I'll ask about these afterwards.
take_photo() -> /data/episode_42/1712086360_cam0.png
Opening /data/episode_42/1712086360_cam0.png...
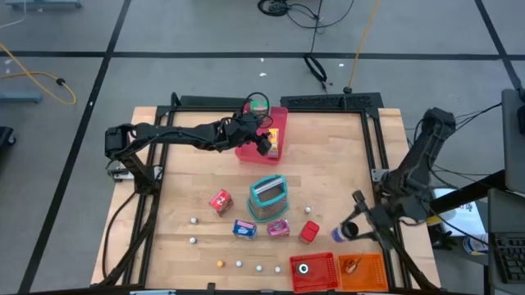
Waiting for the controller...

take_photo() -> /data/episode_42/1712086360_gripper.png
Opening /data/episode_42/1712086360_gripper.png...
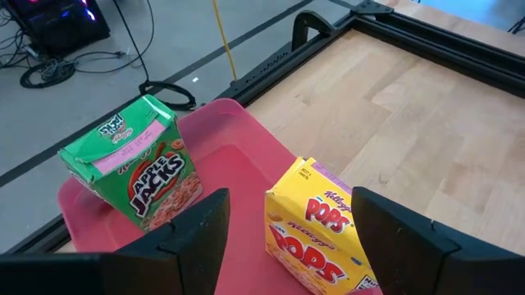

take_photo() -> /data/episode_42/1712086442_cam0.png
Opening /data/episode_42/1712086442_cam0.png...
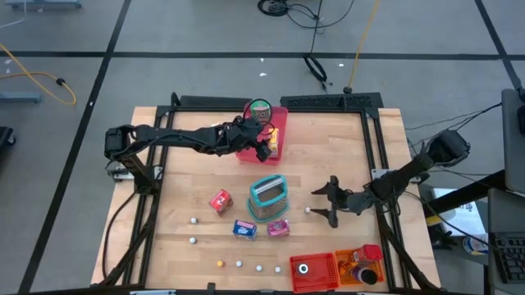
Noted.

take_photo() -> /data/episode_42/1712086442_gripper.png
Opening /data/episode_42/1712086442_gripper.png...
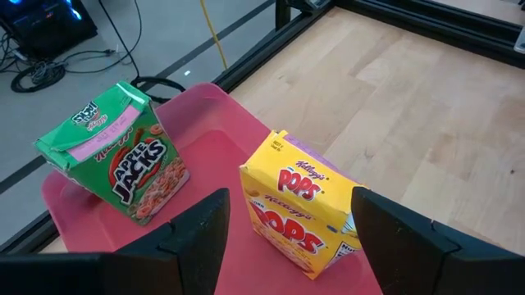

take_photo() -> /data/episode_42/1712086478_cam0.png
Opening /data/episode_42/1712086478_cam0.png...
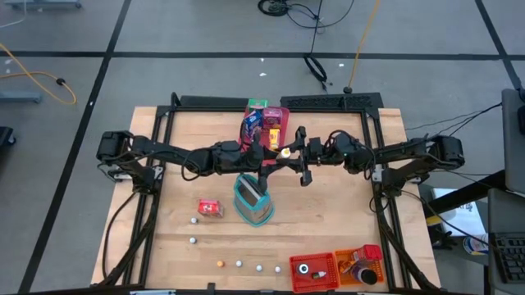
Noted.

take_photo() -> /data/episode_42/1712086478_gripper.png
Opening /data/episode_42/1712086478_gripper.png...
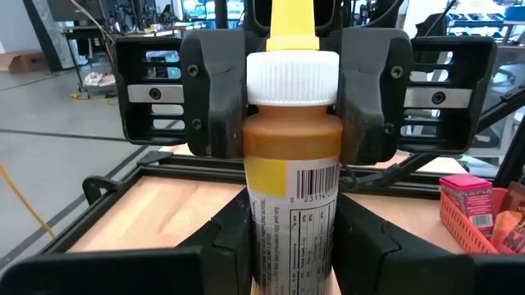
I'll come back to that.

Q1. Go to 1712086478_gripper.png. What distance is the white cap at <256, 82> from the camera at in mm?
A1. 73 mm

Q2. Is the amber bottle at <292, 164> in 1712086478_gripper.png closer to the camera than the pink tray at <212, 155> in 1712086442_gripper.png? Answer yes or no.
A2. yes

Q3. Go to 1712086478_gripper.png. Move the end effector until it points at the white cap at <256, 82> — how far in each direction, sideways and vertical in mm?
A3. 12 mm left, then 48 mm up

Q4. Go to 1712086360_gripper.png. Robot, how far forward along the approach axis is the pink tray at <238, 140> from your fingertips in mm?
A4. 212 mm

